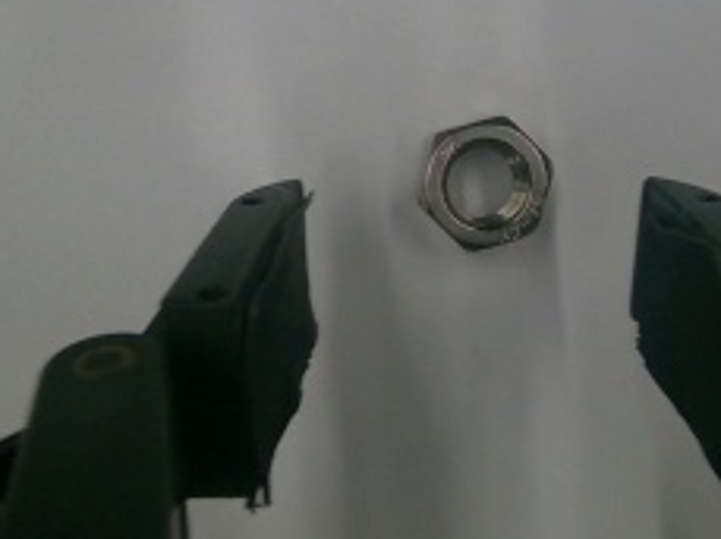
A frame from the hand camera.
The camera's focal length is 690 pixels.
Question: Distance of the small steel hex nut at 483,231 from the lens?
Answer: About 11.1 cm from the camera.

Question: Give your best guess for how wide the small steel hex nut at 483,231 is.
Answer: I'd estimate 2.2 cm.

